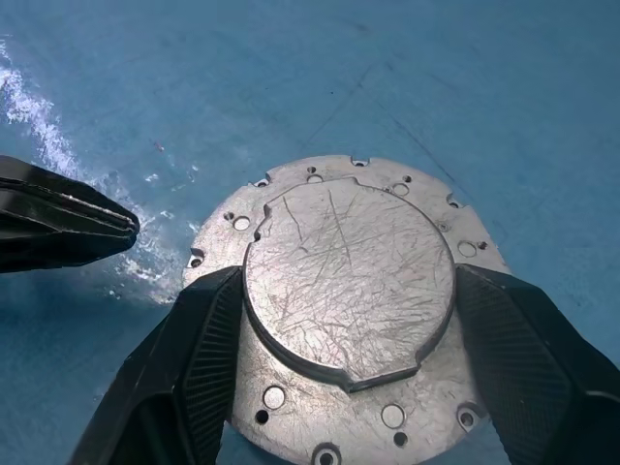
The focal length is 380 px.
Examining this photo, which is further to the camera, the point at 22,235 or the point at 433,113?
the point at 433,113

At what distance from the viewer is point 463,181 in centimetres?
19.9

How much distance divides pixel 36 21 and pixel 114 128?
11.8cm

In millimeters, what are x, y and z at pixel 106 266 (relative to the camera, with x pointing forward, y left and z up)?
(159, 83, -14)

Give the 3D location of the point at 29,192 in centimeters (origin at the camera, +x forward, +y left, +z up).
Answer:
(11.0, 8.1, 1.2)

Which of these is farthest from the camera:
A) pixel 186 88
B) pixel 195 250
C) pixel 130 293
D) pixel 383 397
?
pixel 186 88

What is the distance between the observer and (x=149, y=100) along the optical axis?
21.7 cm

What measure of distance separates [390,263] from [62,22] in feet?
0.90

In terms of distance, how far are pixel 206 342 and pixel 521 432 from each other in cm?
6.2

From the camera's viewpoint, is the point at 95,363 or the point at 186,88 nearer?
the point at 95,363

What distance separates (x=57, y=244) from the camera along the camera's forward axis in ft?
0.37

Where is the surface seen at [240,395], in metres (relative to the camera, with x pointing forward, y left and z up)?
(0.089, 0.015, -0.038)

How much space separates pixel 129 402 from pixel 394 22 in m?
0.29

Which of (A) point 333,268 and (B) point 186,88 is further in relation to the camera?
(B) point 186,88

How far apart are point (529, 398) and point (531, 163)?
0.18 metres

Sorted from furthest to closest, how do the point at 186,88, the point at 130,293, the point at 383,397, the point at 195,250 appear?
the point at 186,88, the point at 130,293, the point at 195,250, the point at 383,397

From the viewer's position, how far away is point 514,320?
7.4 cm

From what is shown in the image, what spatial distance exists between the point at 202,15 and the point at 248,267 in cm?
23.4

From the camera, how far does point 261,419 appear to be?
0.286 ft

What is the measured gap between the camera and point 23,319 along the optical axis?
0.14 meters

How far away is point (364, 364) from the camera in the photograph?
0.284 feet

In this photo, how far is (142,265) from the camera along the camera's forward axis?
16.0cm

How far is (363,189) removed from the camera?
11.6 centimetres
